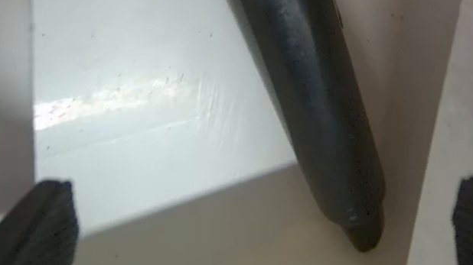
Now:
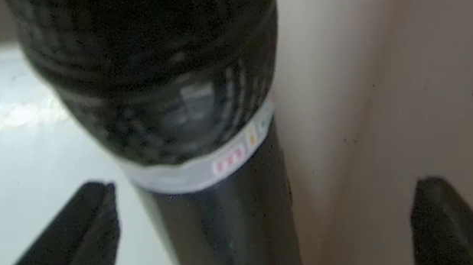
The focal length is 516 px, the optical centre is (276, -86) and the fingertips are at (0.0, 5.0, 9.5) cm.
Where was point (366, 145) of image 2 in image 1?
[408, 20]
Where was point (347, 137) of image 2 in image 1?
[394, 13]
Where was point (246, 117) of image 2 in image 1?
out of view
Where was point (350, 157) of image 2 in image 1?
[398, 32]
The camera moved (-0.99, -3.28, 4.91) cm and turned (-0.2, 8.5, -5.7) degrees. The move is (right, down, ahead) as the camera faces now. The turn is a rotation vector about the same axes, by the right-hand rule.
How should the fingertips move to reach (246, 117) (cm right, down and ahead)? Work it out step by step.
Match in image 1: out of view, so can't triangulate
Depth by eye ≈ 8.5 cm
Right of the camera ≈ -0.5 cm
Down from the camera ≈ 3.1 cm
Offset = (right, down, depth) − fingertips = (-0.5, 3.1, 8.5) − (0.0, 5.0, 9.5) = (-0.5, -1.9, -1.0) cm
If I closed now, would that point be between the fingertips? no
